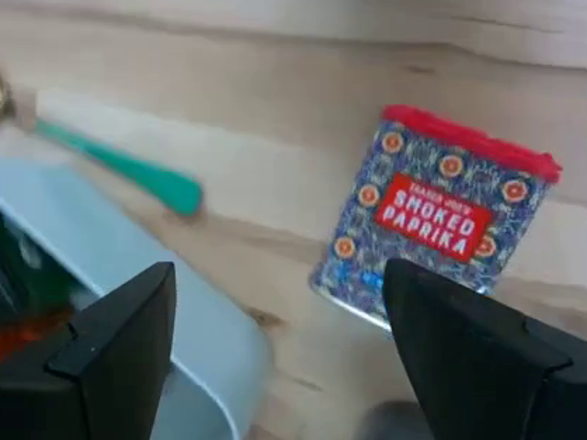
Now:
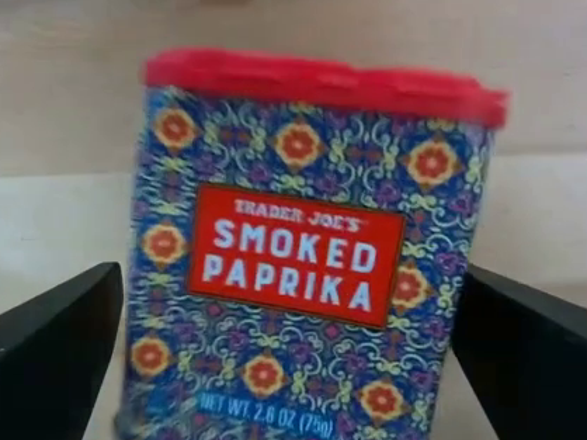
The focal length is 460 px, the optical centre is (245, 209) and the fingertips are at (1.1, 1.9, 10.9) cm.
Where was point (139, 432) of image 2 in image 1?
[328, 282]
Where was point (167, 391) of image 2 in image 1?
[348, 267]
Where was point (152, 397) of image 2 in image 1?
[339, 267]
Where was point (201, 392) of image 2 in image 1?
[364, 272]
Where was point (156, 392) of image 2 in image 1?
[342, 266]
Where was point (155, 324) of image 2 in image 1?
[352, 232]
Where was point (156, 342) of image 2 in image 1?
[350, 241]
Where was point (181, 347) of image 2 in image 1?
[361, 247]
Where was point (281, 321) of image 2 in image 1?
[415, 248]
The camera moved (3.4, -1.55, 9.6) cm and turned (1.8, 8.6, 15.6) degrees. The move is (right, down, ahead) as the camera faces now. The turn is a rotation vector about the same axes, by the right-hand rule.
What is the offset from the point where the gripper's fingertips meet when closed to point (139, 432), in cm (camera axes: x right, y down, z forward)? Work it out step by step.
Same point in image 1: (328, 282)
Lens distortion: small
Without the rotation = (328, 282) rotated by (-1.8, -8.6, -15.6) degrees = (277, 280)
Disparity in y = 280 - 432 = -152 px
Pixels from centre = 280 - 209 = 71 px
Depth = (focal length * move down - pixels from centre * move ahead) / disparity = (460 * (-1.55) - 71 * 9.6) / (-152) = (-713 - 681.6) / (-152) = -1394.6 / (-152) = 9.2 cm
Right of the camera = (x - centre x) * depth / focal length = (139 - 245) * 9.2 / 460 = -2.1 cm
Down from the camera = (y - centre y) * depth / focal length = (432 - 209) * 9.2 / 460 = 4.5 cm
Offset = (right, down, depth) - fingertips = (-2.1, 4.5, 9.2) - (1.1, 1.9, 10.9) = (-3.2, 2.6, -1.7) cm
Between the fingers? no
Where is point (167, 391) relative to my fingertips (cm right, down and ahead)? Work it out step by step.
Same point in image 1: (348, 267)
Lens distortion: small
Without the rotation = (348, 267) rotated by (-1.8, -8.6, -15.6) degrees = (292, 260)
Disparity in y = 260 - 391 = -131 px
Pixels from centre = 260 - 209 = 51 px
Depth = (focal length * move down - pixels from centre * move ahead) / disparity = (460 * (-1.55) - 51 * 9.6) / (-131) = (-713 - 489.6) / (-131) = -1202.6 / (-131) = 9.2 cm
Right of the camera = (x - centre x) * depth / focal length = (167 - 245) * 9.2 / 460 = -1.6 cm
Down from the camera = (y - centre y) * depth / focal length = (391 - 209) * 9.2 / 460 = 3.6 cm
Offset = (right, down, depth) - fingertips = (-1.6, 3.6, 9.2) - (1.1, 1.9, 10.9) = (-2.7, 1.7, -1.7) cm
Between the fingers? maybe
